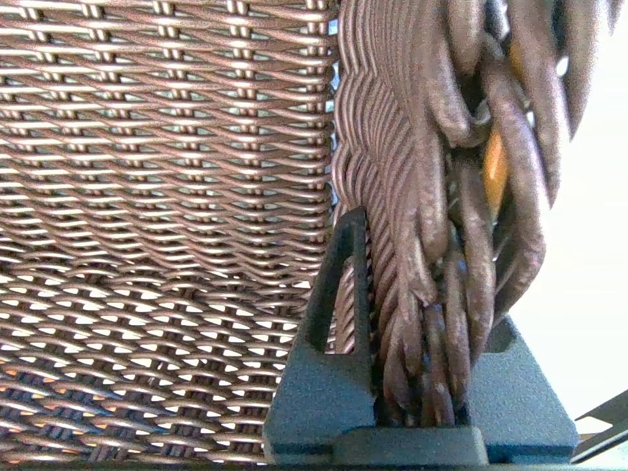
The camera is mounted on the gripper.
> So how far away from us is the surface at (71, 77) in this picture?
8.0 inches.
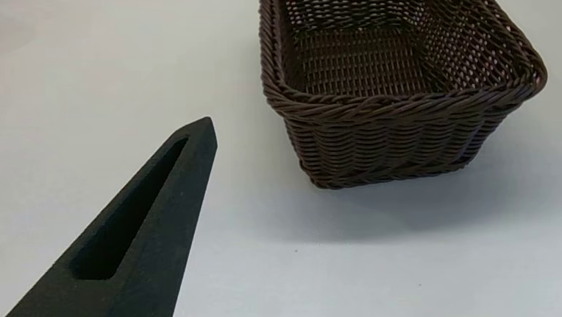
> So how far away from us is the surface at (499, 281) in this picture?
11.1 inches.
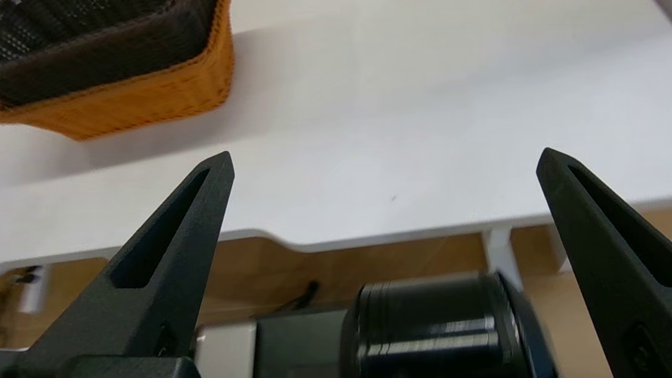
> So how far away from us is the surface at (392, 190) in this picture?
14.7 inches.
